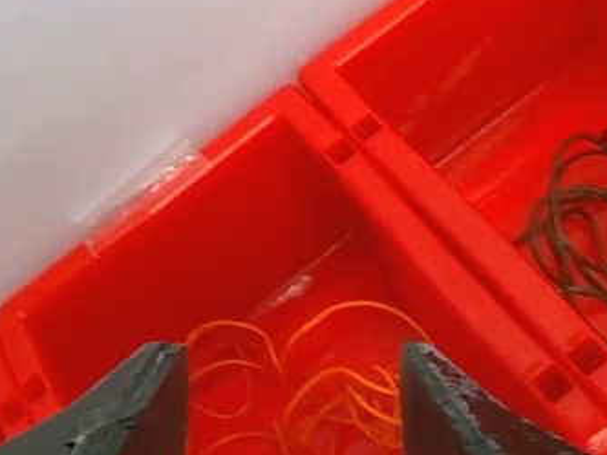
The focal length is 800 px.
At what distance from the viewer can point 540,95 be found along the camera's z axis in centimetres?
29.3

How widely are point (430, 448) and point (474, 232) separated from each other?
92 millimetres

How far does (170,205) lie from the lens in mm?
242

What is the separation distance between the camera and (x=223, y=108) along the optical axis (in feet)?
0.82

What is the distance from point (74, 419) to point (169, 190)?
0.15 meters

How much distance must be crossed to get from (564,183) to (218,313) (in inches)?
5.11

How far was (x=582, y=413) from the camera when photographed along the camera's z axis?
17.1 cm

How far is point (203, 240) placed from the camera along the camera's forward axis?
0.848 feet

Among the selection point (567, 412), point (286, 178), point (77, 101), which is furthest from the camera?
point (286, 178)

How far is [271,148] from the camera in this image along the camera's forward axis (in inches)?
9.75

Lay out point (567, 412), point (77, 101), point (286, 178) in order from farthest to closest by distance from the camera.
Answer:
point (286, 178)
point (77, 101)
point (567, 412)

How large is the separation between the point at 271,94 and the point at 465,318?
0.10 metres

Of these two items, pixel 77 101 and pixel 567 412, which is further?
pixel 77 101

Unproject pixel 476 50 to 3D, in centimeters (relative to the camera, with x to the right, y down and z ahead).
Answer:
(5.7, -5.8, 26.5)

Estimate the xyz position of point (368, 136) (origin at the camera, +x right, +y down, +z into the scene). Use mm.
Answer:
(19, -26, 230)

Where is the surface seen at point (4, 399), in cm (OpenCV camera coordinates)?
(-8.8, 5.1, 23.0)

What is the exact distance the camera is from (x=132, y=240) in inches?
9.58

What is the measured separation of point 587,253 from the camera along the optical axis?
260 mm

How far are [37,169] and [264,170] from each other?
6.8 cm

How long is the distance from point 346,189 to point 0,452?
0.14m

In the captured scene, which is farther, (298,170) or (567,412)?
(298,170)

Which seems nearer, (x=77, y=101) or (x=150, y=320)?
(x=77, y=101)

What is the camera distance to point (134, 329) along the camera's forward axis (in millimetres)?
268
